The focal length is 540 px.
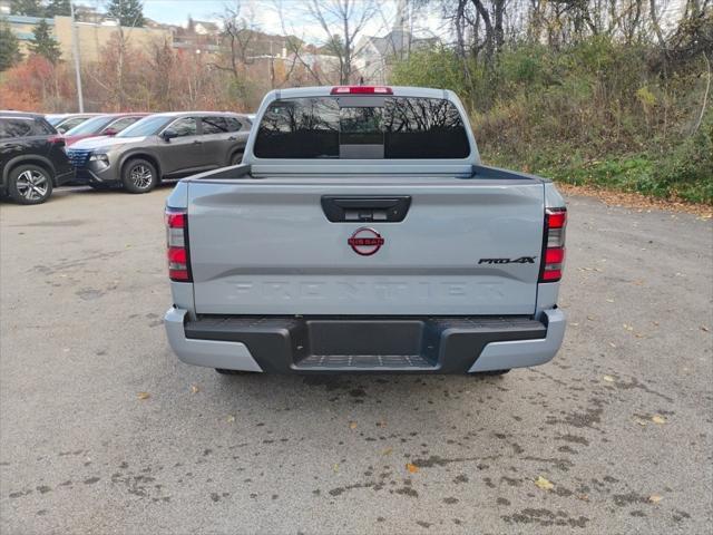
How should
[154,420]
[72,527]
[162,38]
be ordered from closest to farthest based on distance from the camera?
[72,527] < [154,420] < [162,38]

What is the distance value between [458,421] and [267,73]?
149 ft

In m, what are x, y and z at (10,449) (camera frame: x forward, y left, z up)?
(3.10, 1.98, -1.04)

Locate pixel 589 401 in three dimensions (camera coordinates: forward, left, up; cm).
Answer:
(362, -156, -90)

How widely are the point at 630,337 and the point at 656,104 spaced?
10681 millimetres

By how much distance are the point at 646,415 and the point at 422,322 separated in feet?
5.73

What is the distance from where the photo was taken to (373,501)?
8.77 ft

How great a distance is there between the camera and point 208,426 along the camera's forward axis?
3.34m

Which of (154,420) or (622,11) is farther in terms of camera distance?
(622,11)

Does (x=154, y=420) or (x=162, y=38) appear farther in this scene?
(x=162, y=38)

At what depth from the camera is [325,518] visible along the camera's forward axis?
2.56 metres

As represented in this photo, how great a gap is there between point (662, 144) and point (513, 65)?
247 inches

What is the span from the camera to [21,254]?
7422mm

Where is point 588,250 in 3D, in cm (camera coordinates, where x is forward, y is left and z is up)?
(768, -330, 24)

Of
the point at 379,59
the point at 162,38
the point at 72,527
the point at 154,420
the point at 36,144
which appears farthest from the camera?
the point at 162,38

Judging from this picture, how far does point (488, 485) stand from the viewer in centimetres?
279

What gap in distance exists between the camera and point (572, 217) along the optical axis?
10.1m

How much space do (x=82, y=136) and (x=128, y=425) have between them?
1317 cm

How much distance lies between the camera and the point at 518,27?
731 inches

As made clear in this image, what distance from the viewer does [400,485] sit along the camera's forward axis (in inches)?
110

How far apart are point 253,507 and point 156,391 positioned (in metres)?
1.50

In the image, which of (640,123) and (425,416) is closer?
(425,416)

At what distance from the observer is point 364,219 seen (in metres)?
2.74
